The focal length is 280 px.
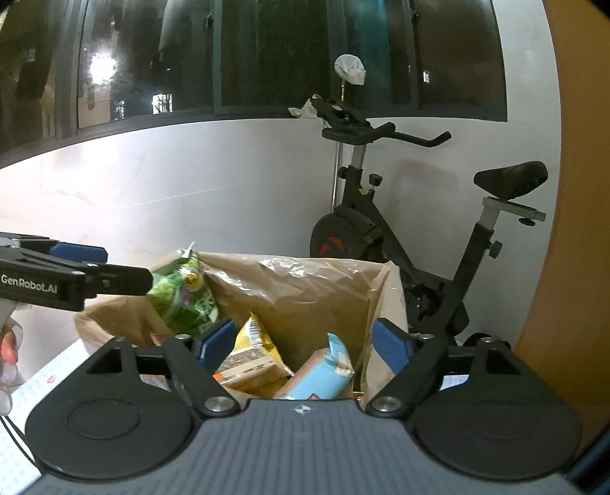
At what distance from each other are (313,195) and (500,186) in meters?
1.024

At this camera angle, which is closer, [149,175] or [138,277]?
[138,277]

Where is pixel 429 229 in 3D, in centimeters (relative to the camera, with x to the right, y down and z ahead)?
(56.7, -10.6, 120.0)

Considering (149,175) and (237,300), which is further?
(149,175)

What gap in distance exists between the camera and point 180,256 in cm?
33.4

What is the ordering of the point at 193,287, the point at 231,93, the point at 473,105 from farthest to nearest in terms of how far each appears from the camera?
1. the point at 231,93
2. the point at 473,105
3. the point at 193,287

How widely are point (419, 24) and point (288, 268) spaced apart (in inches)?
58.87

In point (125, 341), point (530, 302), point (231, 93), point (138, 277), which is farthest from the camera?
point (231, 93)

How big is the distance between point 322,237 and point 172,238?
70.6 cm

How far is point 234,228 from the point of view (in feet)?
4.304

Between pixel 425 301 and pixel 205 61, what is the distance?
4.922 ft

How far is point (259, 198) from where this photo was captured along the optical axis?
134.8cm

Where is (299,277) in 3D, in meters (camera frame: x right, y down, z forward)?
(-0.004, 0.029, 0.328)

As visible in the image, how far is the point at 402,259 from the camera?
3.316ft

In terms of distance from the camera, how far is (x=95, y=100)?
3.002 ft

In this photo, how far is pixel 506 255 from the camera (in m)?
0.896

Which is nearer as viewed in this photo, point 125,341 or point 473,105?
point 125,341

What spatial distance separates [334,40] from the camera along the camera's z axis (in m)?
1.456

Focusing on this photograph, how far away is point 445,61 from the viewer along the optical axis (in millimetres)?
983

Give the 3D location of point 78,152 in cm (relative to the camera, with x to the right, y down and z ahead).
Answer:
(-87.9, -39.0, 81.3)

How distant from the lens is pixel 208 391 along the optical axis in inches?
2.41

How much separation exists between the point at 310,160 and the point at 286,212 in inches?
12.22

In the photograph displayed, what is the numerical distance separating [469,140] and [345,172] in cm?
55.0
